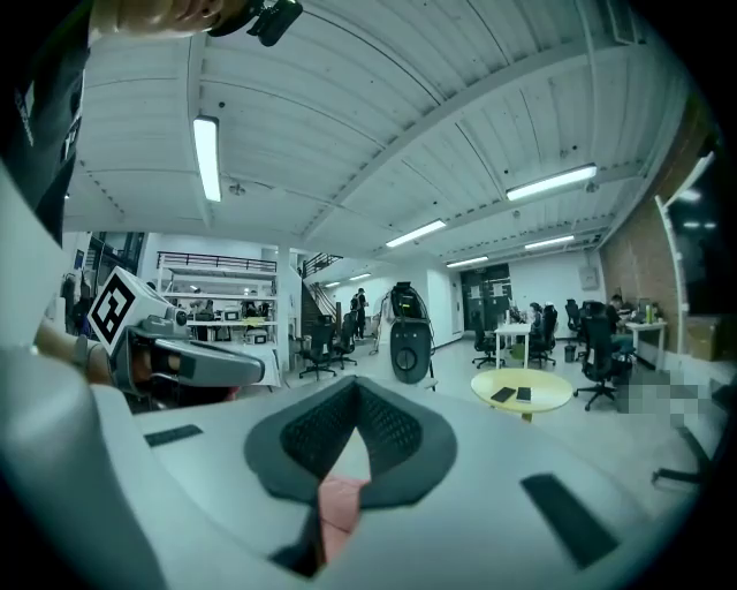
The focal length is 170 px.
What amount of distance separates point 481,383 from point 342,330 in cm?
284.1

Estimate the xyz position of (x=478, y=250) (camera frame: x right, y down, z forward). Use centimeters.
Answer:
(331.8, -118.6, 415.7)

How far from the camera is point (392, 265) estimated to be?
15.888ft

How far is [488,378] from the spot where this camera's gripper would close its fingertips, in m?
1.203

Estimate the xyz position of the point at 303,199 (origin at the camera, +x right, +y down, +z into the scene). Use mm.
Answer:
(-825, -1410, 2363)

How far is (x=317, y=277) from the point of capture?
15.152 feet

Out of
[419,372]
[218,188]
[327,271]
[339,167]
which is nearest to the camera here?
[419,372]

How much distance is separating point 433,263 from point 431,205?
2361mm

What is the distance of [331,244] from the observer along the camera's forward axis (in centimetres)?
370.7

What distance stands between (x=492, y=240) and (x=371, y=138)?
4.067 metres

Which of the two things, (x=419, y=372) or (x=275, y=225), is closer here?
(x=419, y=372)

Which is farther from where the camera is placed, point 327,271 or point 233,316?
point 327,271

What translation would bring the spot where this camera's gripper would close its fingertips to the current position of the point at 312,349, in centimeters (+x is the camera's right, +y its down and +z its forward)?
(-73.2, 85.8, 257.8)

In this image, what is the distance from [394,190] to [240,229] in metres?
2.794

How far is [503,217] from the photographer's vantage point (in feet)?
8.695

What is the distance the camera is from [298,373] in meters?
2.810

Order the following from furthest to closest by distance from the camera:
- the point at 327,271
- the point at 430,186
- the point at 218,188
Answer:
the point at 327,271, the point at 430,186, the point at 218,188

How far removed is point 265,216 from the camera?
103.88 inches

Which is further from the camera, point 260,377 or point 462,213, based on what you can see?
point 462,213

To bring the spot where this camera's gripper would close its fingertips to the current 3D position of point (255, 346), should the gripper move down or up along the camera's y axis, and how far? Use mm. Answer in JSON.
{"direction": "down", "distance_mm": 724}

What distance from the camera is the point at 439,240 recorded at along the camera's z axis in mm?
3914

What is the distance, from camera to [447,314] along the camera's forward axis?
4765 millimetres

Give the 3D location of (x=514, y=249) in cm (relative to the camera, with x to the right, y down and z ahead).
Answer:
(413.7, -117.0, 361.7)

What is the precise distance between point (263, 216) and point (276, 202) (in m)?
0.498

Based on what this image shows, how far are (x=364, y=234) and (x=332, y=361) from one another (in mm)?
2742

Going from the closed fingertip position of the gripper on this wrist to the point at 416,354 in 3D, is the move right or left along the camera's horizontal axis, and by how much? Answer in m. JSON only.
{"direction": "right", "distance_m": 0.403}

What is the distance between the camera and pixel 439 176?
1.931 metres
